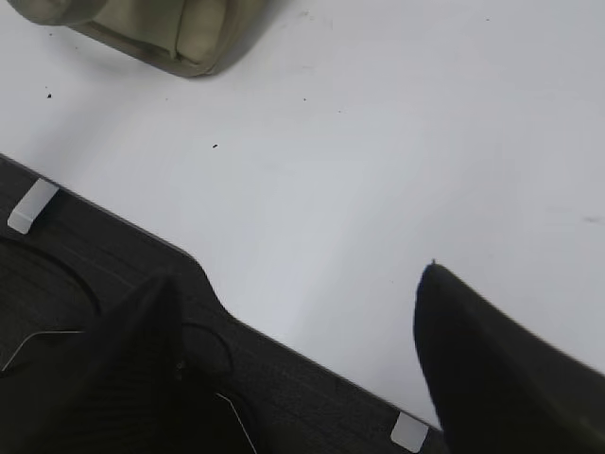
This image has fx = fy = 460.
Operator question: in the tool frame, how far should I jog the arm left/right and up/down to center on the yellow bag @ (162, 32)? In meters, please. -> left: 0.10 m; up: 0.05 m
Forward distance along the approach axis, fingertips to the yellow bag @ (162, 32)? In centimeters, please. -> 27 cm
